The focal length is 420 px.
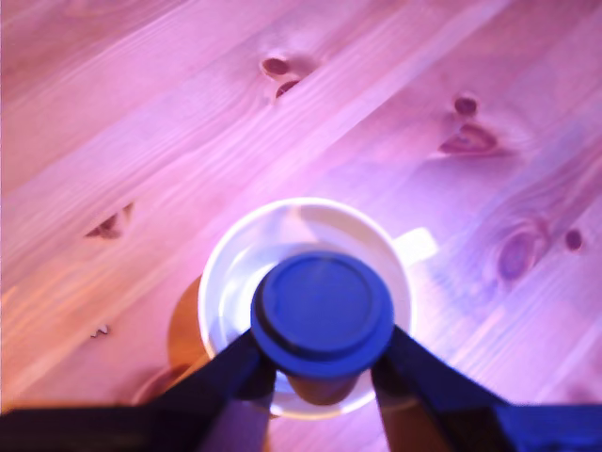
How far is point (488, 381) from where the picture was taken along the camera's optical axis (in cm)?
23.8

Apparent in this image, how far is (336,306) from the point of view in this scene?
0.314ft

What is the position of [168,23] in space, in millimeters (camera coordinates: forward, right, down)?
(283, -90, -137)

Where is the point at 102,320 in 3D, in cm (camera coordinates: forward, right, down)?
(22.6, -10.7, 4.8)

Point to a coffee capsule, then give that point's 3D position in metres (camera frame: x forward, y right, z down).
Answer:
(322, 314), at (0.094, 0.004, 0.019)

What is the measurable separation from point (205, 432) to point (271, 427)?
0.544ft

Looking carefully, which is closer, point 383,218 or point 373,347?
point 373,347

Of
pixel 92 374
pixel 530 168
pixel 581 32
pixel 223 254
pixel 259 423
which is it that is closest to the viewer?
pixel 259 423

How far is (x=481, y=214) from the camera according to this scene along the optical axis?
0.877 feet

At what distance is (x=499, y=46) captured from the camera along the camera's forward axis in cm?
30.7

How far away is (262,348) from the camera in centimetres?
9.5

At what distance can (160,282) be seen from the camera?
234 millimetres

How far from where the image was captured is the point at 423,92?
0.289 metres

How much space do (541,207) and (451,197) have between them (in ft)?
0.195

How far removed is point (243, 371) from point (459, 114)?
0.831ft

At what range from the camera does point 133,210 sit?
0.802ft

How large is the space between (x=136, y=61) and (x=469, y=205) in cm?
23.0
